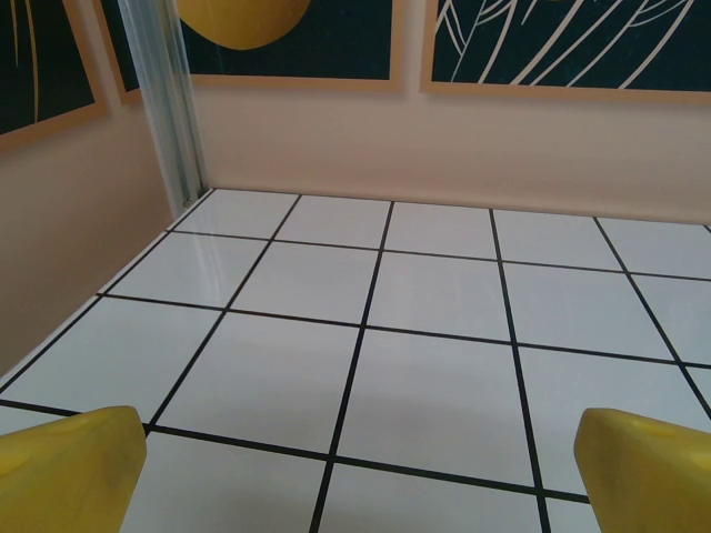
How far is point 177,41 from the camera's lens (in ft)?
1.47

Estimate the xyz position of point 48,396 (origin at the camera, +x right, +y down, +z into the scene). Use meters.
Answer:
(-0.176, 0.074, 0.251)

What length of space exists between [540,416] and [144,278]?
29.9 centimetres

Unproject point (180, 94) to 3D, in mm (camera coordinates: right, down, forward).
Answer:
(-186, -188, 470)

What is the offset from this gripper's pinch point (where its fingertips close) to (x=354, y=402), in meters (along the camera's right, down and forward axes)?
(-0.001, 0.041, 0.154)

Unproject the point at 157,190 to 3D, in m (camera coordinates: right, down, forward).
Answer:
(-0.218, -0.087, 0.486)

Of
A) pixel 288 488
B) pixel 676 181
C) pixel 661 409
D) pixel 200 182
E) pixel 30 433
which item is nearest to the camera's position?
pixel 30 433

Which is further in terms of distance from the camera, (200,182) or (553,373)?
(200,182)

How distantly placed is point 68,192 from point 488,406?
1.186 feet

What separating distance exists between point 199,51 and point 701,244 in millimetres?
519

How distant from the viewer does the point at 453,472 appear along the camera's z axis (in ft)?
0.70

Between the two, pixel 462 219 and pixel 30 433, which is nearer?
pixel 30 433

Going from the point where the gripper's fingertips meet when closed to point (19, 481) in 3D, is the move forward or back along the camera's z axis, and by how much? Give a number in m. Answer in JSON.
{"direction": "back", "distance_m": 0.030}

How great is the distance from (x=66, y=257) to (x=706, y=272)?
524 millimetres

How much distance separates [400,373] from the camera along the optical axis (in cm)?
26.5

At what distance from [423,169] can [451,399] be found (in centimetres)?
29.8

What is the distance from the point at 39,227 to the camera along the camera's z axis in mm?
334

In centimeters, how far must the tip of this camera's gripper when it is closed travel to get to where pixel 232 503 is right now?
14.1

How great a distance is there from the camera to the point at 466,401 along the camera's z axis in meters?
0.25

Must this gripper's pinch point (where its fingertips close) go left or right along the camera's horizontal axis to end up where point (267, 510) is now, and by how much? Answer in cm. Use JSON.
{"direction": "left", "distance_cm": 4.0}

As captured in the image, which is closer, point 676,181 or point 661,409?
point 661,409

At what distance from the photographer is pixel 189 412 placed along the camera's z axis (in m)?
0.24

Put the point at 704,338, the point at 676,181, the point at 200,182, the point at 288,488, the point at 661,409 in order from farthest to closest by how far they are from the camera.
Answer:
the point at 200,182, the point at 676,181, the point at 704,338, the point at 661,409, the point at 288,488

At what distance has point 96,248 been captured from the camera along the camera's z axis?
1.292 feet

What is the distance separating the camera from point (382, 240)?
0.40 m

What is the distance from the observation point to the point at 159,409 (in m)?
0.24

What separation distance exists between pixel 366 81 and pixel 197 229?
0.22 meters
